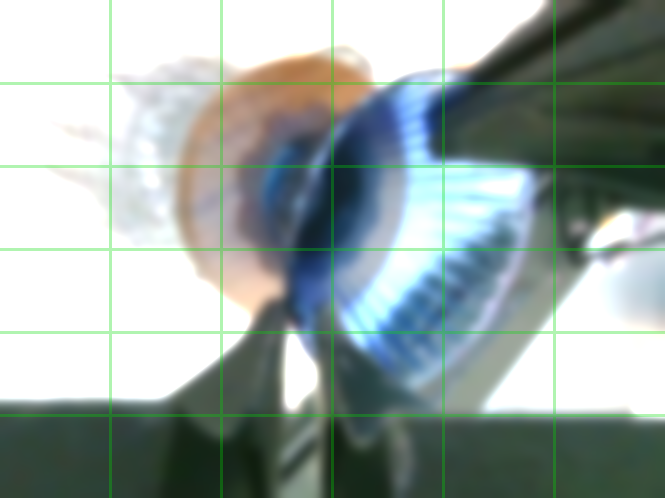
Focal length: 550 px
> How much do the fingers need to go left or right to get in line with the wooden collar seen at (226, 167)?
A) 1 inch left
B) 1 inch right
A
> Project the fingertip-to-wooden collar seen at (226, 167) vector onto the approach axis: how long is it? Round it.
2 inches
